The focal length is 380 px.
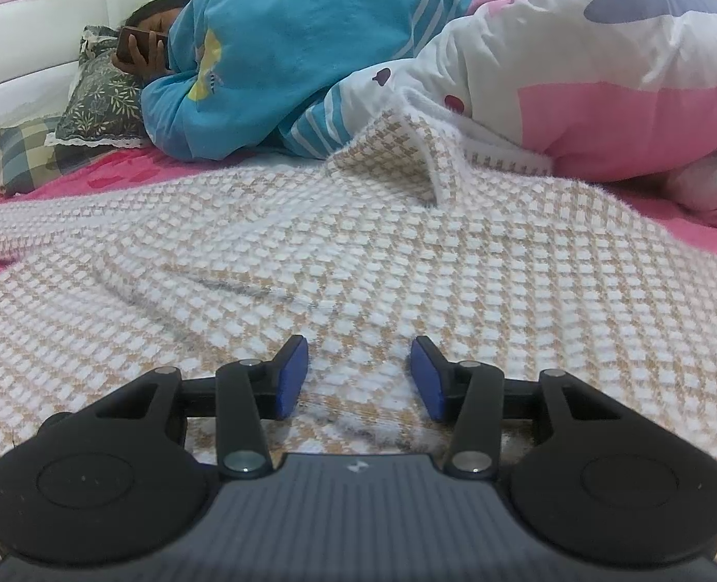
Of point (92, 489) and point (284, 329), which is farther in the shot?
point (284, 329)

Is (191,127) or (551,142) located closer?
(551,142)

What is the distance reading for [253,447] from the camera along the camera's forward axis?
6.3 cm

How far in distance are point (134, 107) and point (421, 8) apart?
48.4 centimetres

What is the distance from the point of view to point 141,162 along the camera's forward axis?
1.590ft

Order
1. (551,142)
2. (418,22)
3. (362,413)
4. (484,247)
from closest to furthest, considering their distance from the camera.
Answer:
1. (362,413)
2. (484,247)
3. (551,142)
4. (418,22)

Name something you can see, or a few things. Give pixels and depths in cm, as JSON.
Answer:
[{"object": "blue quilt", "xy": [299, 44], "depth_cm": 35.7}]

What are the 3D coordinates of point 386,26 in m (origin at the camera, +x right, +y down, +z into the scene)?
(0.032, -0.297, 0.361)

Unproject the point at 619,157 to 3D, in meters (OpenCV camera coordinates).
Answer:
(0.218, -0.110, 0.254)

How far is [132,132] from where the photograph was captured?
1.760ft

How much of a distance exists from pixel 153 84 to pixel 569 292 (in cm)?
59.3

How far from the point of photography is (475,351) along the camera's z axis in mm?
134

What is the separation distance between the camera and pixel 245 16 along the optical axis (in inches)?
13.94

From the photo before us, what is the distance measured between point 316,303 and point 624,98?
10.98 inches

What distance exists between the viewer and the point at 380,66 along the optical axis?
324mm

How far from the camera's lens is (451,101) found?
27.6 centimetres

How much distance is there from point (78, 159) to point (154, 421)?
2.186 feet

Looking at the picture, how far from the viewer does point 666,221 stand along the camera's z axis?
0.26m
